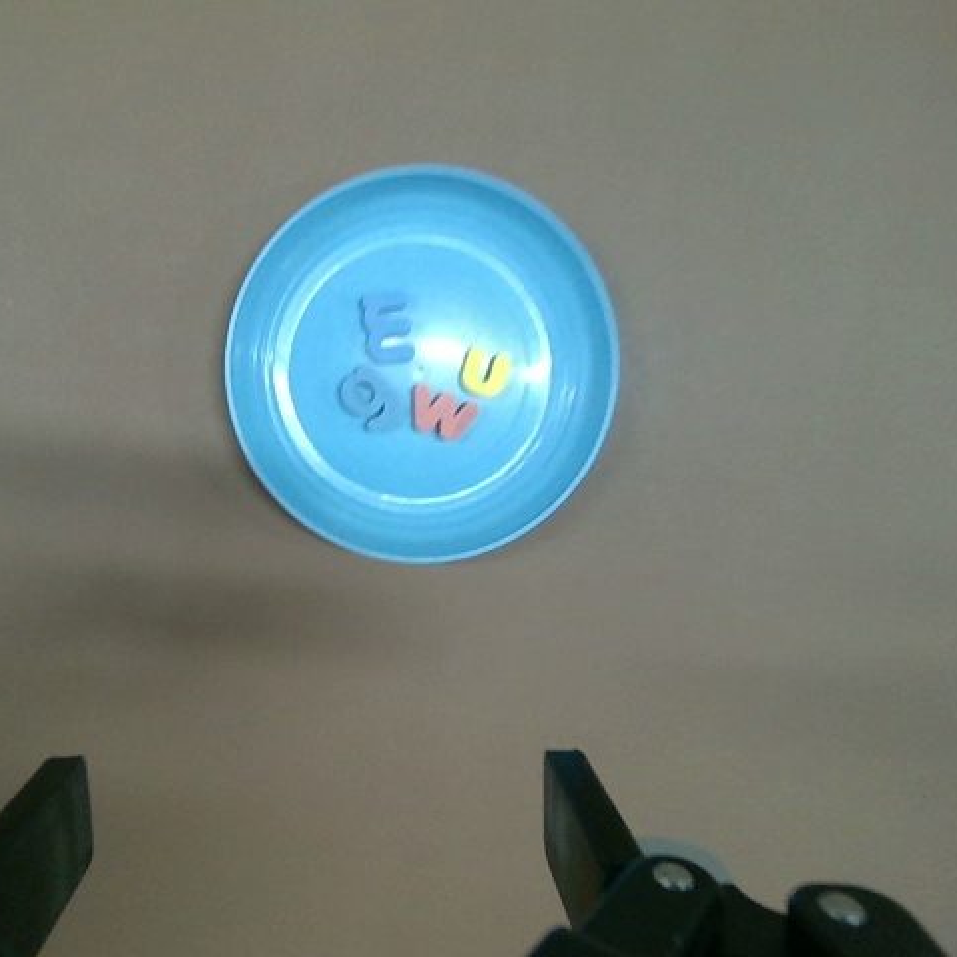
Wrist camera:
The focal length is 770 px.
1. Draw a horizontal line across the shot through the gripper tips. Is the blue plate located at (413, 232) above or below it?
above
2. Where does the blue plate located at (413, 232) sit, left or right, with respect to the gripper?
right
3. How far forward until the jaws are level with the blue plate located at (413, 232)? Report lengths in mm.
252 mm
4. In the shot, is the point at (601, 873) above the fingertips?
no
